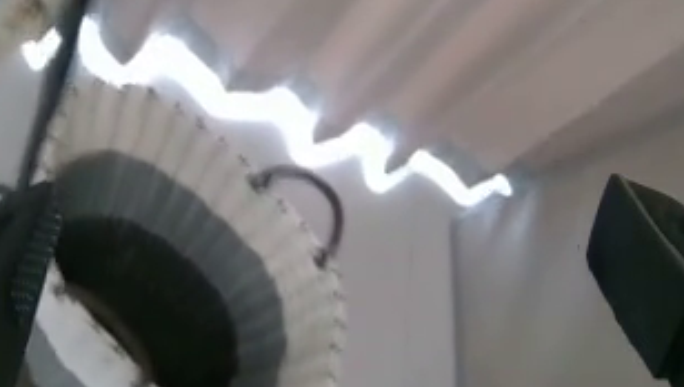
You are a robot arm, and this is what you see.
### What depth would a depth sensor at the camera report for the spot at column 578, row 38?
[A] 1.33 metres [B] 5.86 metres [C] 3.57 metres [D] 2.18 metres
A

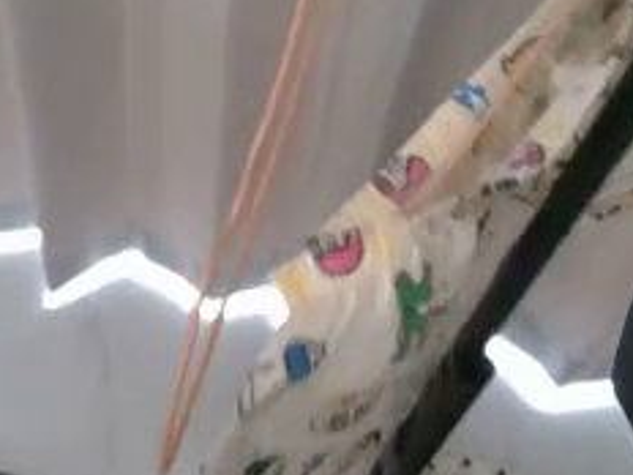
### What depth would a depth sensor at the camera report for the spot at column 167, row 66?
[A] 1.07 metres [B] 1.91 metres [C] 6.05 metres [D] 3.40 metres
A

